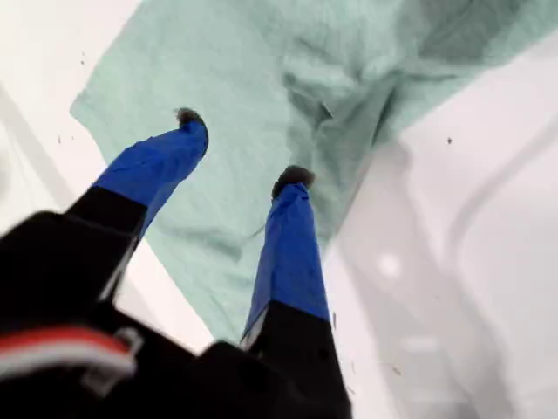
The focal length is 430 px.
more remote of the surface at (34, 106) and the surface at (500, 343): surface at (34, 106)
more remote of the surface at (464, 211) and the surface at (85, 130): surface at (85, 130)
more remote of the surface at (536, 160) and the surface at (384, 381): surface at (384, 381)
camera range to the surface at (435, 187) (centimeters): 23.8
